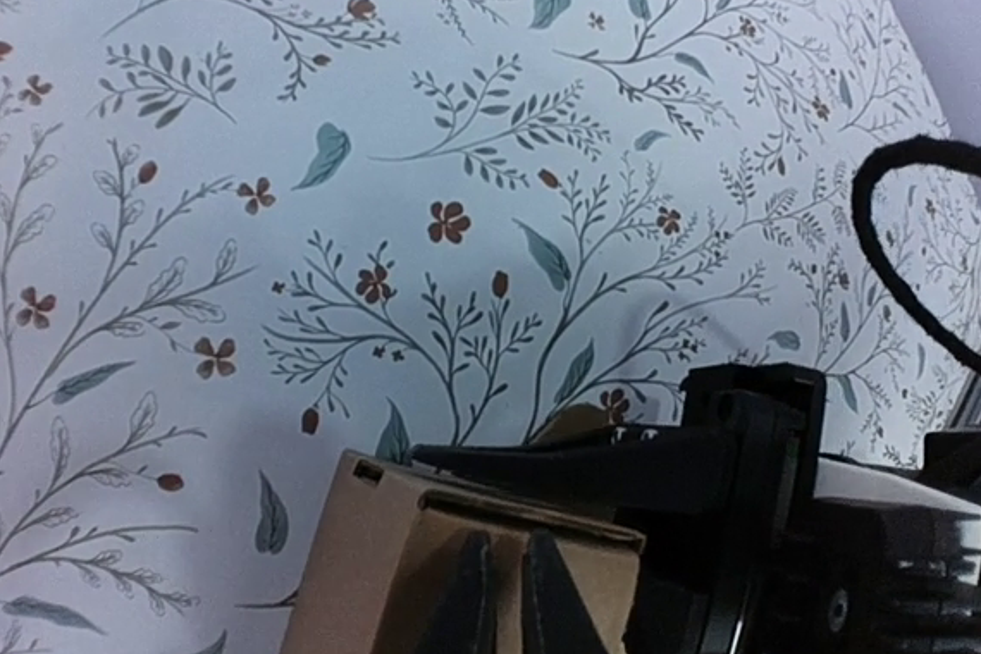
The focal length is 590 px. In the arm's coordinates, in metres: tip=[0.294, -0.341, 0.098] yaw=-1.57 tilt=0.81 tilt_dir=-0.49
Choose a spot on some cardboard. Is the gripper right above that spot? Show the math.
Cardboard: pixel (396, 522)
Spot straight below the gripper: (375, 485)
Error right in the picture ~ -0.015 m, ignoring height (the point only appears right of the landing spot because of the viewpoint)
Error up in the picture ~ 0.004 m
Picture right, in the arm's axes = (cos(yaw), sin(yaw)) = (cos(-1.57), sin(-1.57)) = (0.001, -1.000)
Picture up, in the arm's axes = (-sin(yaw), cos(yaw)) = (1.000, 0.001)
Move = error right * picture right + error up * picture up = -0.015 * (0.001, -1.000) + 0.004 * (1.000, 0.001) = (0.004, 0.015) m
New position = tip + move = (0.294, -0.341) + (0.004, 0.015) = (0.298, -0.326) m
Distance to move = sqrt(0.004**2 + 0.015**2) = 0.016 m
Lined up (within 0.02 m)? 0.016 < 0.02, so yes
